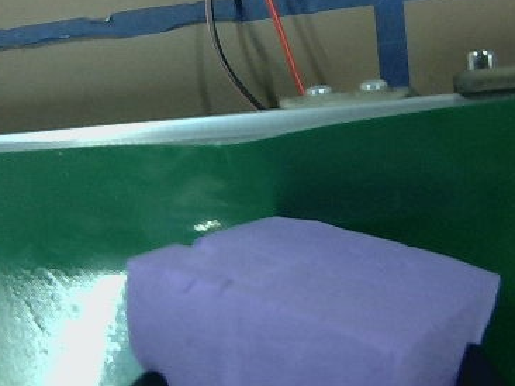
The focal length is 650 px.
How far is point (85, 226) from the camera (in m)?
0.179
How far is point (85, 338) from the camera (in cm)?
18.2
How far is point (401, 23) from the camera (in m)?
0.223
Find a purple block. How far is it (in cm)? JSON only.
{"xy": [304, 343], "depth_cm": 12.1}
